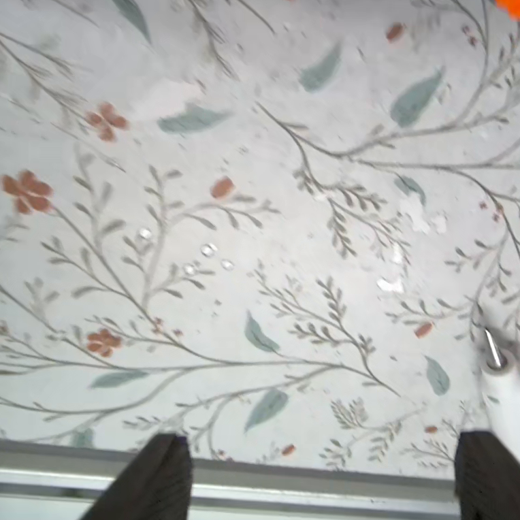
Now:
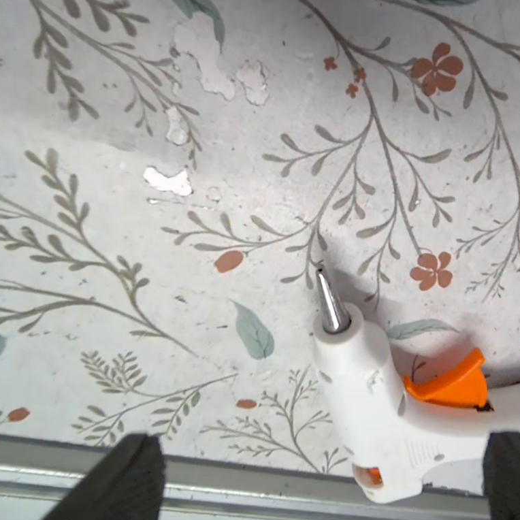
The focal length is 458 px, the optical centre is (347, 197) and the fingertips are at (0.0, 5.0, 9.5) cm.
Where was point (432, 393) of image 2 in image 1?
out of view
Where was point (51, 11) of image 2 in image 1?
[339, 205]
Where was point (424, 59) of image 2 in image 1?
out of view
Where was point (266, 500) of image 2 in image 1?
[442, 507]
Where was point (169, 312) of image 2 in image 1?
[385, 367]
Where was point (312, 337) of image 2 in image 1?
[478, 375]
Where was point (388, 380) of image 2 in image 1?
out of view
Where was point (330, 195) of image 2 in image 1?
[484, 280]
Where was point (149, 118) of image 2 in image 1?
[383, 251]
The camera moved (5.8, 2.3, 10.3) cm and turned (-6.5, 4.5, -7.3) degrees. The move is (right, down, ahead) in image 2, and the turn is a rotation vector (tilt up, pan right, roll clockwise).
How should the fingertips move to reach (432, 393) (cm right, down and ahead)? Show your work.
Match in image 1: out of view, so can't triangulate
Depth by eye: about 20.0 cm
Right of the camera: about 3.8 cm
Down from the camera: about 8.0 cm
From the fingertips = (right, down, depth) - fingertips = (3.8, 8.0, 20.0) - (0.0, 5.0, 9.5) = (3.8, 3.0, 10.5) cm
Between the fingers? no
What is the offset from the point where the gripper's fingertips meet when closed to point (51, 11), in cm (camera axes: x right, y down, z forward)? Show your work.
Match in image 1: (339, 205)
Lens distortion: small
Without the rotation = (339, 205) rotated by (6.5, -4.5, 7.3) degrees = (305, 150)
Disparity in x = 305 - 51 = 254 px
Pixels from centre = 305 - 347 = -42 px
Depth = (focal length * move right - pixels from centre * move ahead) / disparity = (458 * 5.8 - (-42) * 10.3) / 254 = (2656.4 - (-432.6)) / 254 = 3089 / 254 = 12.2 cm
Right of the camera: about -7.9 cm
Down from the camera: about -4.6 cm
From the fingertips = (right, down, depth) - fingertips = (-7.9, -4.6, 12.2) - (0.0, 5.0, 9.5) = (-7.9, -9.6, 2.7) cm
Between the fingers? no
